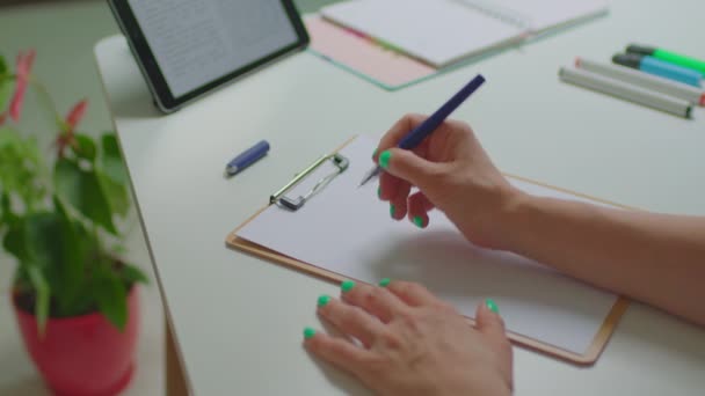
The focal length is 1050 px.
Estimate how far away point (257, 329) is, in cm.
75.3
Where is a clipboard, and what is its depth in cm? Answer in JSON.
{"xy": [338, 279], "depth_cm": 79.2}
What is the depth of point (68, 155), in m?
0.86
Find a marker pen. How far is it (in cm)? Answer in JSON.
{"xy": [659, 68], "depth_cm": 106.4}
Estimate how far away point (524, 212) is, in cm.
81.2
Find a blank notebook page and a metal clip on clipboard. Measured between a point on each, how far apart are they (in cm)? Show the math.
Blank notebook page: pixel (429, 255), depth ≈ 82.1 cm
Metal clip on clipboard: pixel (315, 189), depth ≈ 88.0 cm
Difference across the image ≈ 10.5 cm
Depth difference = 88.0 − 82.1 = 5.9 cm
Distance = √(difference across the image² + depth difference²) = √(10.5² + 5.9²) = 12.0 cm
